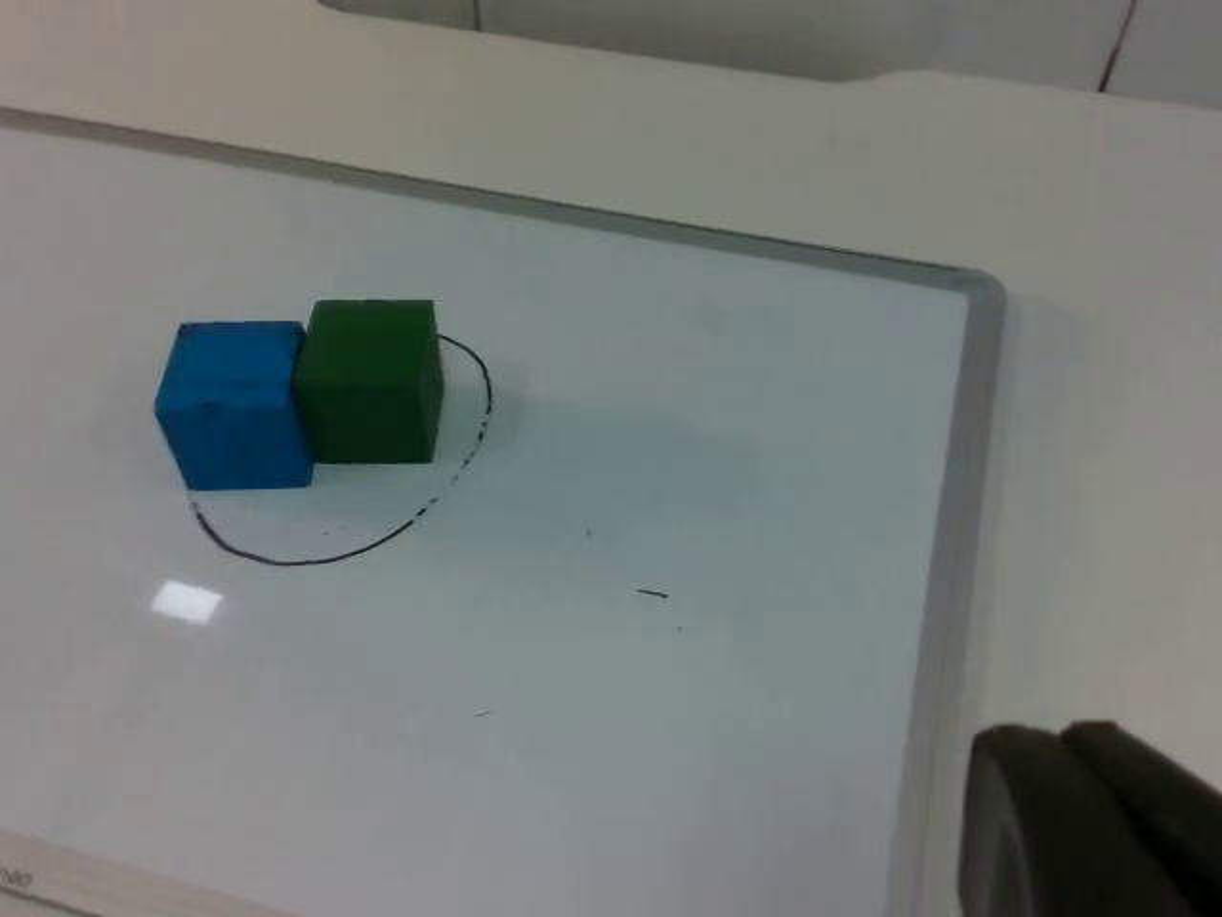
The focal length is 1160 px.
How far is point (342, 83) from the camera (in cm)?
68.8
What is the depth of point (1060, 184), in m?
0.62
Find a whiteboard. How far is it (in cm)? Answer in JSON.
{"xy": [646, 677], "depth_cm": 42.1}
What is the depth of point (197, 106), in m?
0.67
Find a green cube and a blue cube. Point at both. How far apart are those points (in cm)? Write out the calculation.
Green cube: at (367, 381), depth ≈ 45.2 cm
Blue cube: at (226, 411), depth ≈ 44.3 cm
Offset across the image ≈ 5.3 cm
Depth offset = 45.2 − 44.3 = 0.9 cm
Distance = √(offset across the image² + depth offset²) = √(5.3² + 0.9²) = 5.4 cm
